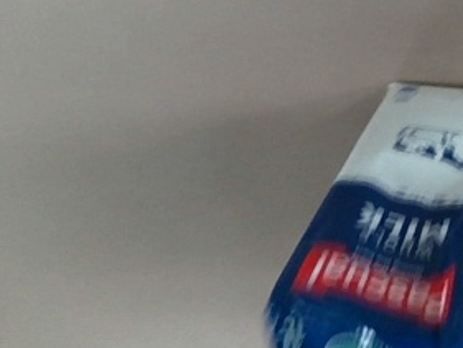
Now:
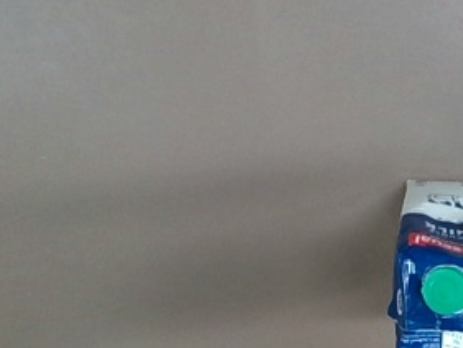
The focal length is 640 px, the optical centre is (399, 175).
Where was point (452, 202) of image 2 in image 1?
[439, 148]
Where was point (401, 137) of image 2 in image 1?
[369, 10]
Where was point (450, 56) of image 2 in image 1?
out of view
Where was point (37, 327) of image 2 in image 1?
out of view
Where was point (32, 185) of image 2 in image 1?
out of view
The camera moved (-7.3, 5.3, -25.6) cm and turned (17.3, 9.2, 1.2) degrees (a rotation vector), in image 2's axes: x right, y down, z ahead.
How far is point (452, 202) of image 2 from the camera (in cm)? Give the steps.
Same point in image 1: (439, 148)
Lens distortion: small
With the camera's turn undone = (439, 148) rotated by (-17.3, -9.2, -1.2) degrees = (336, 346)
Disparity in y = 346 - 202 = 144 px
Pixels from centre = 346 - 175 = 171 px
Depth = (focal length · move down - pixels from centre · move ahead) / disparity = (640 · 5.3 - 171 · (-25.6)) / 144 = (3392 - (-4377.6)) / 144 = 7769.6 / 144 = 54.0 cm
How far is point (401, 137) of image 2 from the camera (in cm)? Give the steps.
Same point in image 1: (369, 10)
Lens distortion: small
With the camera's turn undone = (369, 10) rotated by (-17.3, -9.2, -1.2) degrees = (265, 208)
Disparity in x = 265 - 401 = -136 px
Pixels from centre = 265 - 399 = -134 px
Depth = (focal length · move right - pixels from centre · move ahead) / disparity = (640 · (-7.3) - (-134) · (-25.6)) / (-136) = (-4672 - 3430.4) / (-136) = -8102.4 / (-136) = 59.6 cm
